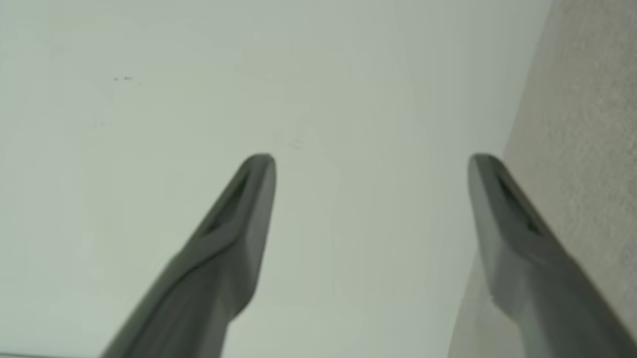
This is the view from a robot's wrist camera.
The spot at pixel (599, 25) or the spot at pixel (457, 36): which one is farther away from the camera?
The spot at pixel (457, 36), by depth.

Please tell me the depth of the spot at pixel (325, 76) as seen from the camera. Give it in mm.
About 665 millimetres from the camera.

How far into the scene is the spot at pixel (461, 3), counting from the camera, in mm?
It's about 572 millimetres away.

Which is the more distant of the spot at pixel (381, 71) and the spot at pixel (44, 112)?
That's the spot at pixel (44, 112).

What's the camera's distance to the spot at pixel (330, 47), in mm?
The spot at pixel (330, 47) sits about 635 millimetres away.

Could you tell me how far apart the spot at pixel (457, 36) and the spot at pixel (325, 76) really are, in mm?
Estimated: 185 millimetres.

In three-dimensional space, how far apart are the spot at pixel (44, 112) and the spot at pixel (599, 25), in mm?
About 771 millimetres.

